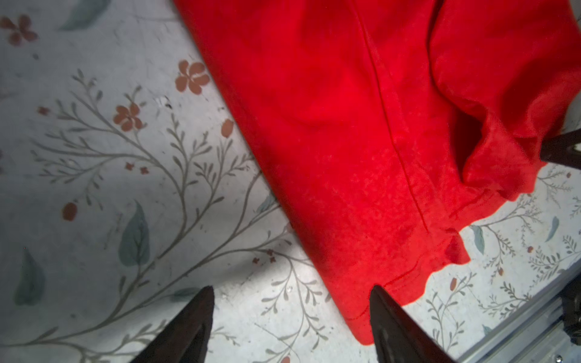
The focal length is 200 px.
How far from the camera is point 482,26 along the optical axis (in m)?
0.144

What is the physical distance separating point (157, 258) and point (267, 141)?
0.084m

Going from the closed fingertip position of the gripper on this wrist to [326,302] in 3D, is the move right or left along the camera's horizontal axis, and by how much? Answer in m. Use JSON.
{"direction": "right", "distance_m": 0.026}

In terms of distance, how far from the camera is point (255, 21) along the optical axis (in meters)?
0.104

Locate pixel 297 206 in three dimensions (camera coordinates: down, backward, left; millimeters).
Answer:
(14, -120, -4)

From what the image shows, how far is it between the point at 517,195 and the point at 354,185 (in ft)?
0.399

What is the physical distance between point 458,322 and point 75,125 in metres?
0.304

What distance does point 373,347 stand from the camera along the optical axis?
158mm

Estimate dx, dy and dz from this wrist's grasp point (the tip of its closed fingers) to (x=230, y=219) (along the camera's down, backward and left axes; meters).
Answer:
(-0.030, -0.025, 0.034)

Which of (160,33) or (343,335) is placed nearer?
(160,33)

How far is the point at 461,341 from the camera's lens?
18.7cm

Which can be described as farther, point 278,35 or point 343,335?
point 343,335

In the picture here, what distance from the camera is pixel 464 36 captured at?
0.467ft

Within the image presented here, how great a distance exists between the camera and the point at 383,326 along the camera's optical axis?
8.0 centimetres

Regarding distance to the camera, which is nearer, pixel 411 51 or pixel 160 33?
pixel 160 33

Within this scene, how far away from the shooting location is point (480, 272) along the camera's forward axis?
186 millimetres

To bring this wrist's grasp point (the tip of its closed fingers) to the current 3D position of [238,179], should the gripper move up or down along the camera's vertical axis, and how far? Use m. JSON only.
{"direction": "up", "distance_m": 0.052}

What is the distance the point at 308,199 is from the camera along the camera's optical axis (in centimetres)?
12.1

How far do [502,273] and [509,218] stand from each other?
0.050m

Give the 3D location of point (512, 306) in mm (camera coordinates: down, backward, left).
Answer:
(117, -204, -223)

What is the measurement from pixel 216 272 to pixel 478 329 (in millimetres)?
246

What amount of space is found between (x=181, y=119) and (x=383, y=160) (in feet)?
0.400

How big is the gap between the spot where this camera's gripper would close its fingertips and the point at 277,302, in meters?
0.045

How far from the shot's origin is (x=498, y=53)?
0.482ft

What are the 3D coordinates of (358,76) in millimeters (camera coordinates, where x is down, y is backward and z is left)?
(-56, -117, -39)
